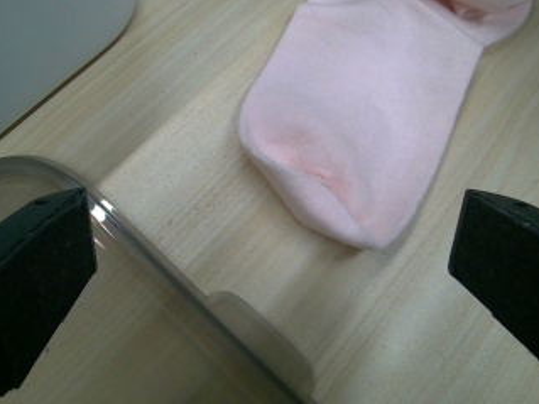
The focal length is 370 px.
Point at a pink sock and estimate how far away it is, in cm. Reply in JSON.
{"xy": [355, 97], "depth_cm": 15.5}
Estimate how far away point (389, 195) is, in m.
0.14
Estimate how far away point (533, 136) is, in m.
0.15
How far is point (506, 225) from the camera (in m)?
0.07
